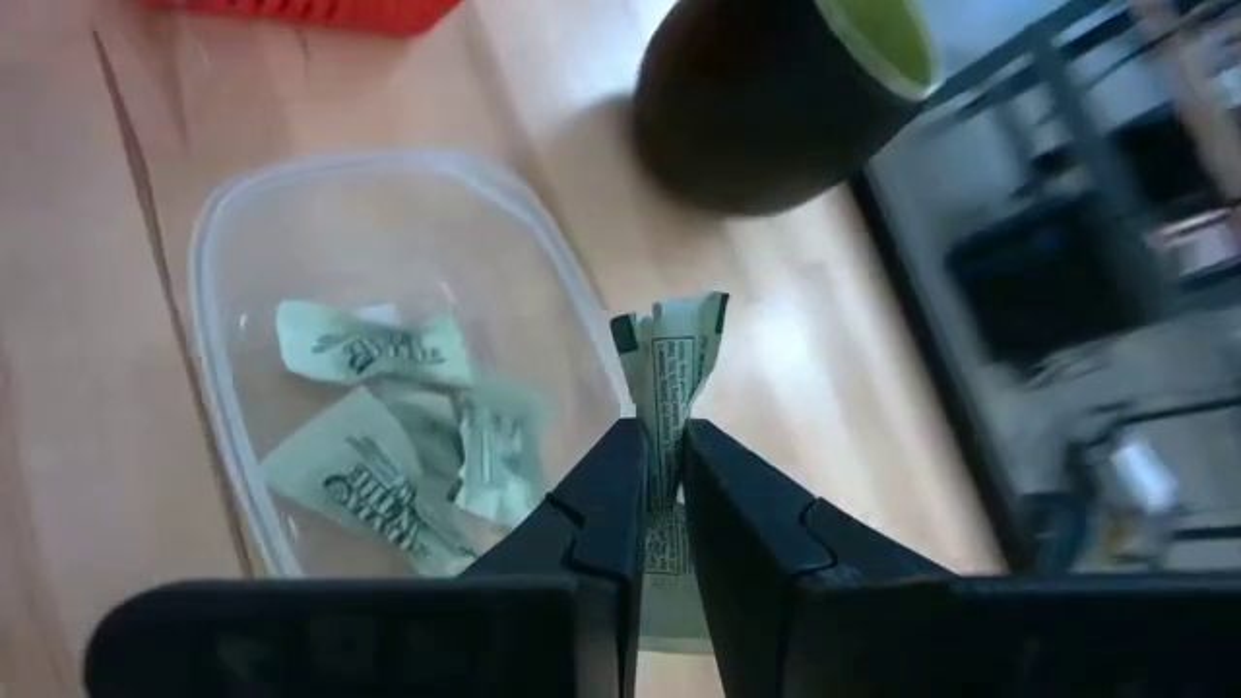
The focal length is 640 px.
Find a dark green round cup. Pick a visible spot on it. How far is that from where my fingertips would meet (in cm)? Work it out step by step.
Where the fingertips would meet: at (678, 455), depth ≈ 10.9 cm
Dark green round cup: at (782, 80), depth ≈ 22.3 cm
Ahead = object depth − fingertip depth = 22.3 − 10.9 = 11.4 cm
Right of the fingertips ≈ 4.8 cm
Down from the fingertips ≈ -11.3 cm
Straight-line distance = √(ahead² + right² + down²) = √(11.4² + 4.8² + (-11.3)²) = 16.8 cm
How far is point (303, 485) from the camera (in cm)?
16.6
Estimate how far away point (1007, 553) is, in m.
0.363
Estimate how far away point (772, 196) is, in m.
0.266
